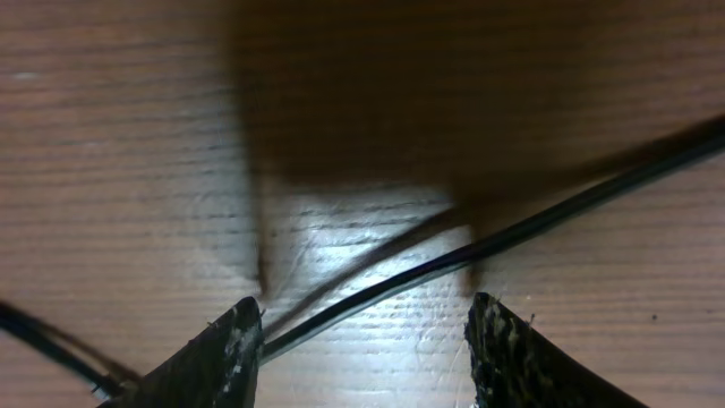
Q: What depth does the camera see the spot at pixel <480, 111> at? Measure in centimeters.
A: 8.2 cm
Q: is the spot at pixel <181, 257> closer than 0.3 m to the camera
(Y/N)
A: Y
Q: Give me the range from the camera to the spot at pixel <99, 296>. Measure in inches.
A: 4.3 in
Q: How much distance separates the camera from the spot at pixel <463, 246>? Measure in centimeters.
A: 9.8 cm
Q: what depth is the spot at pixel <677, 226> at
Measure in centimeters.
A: 9.4 cm
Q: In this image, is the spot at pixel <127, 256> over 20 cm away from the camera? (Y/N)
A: N
